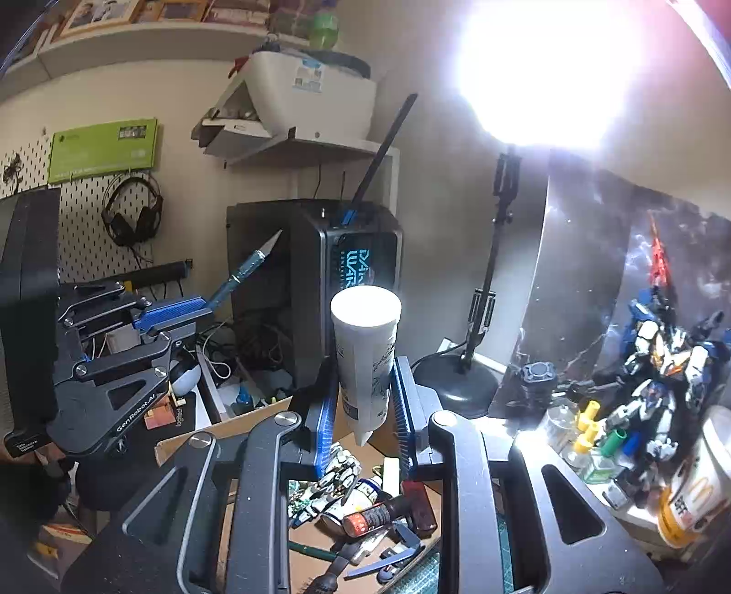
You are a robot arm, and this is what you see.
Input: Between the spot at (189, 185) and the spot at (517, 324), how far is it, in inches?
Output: Taking depth into account, the spot at (517, 324) and the spot at (189, 185) are 36.7 in apart.
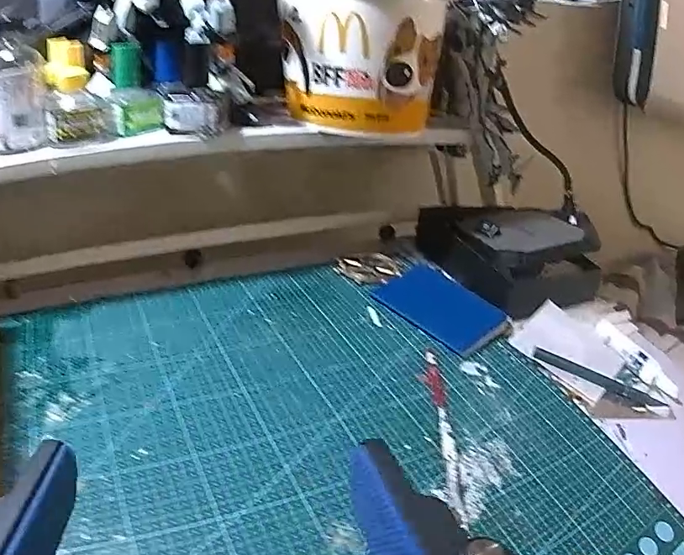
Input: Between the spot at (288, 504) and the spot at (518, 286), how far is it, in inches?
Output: Taking depth into account, the spot at (518, 286) and the spot at (288, 504) are 11.7 in apart.
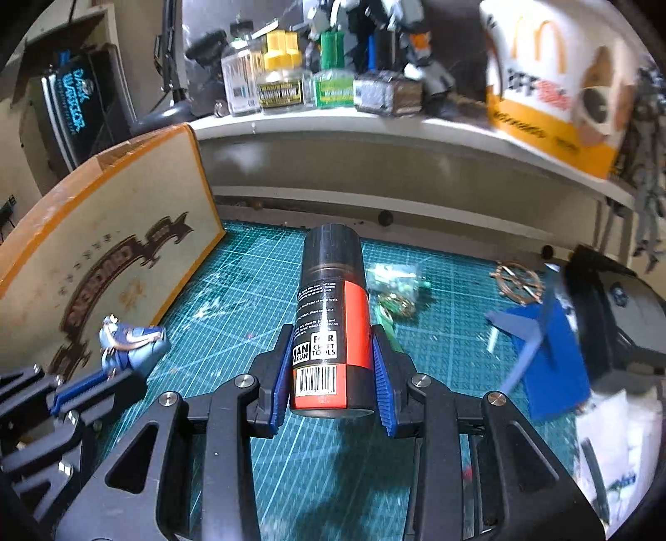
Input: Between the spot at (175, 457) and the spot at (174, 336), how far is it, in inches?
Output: Taking depth into account, the spot at (174, 336) and the spot at (175, 457) are 7.7 in apart.
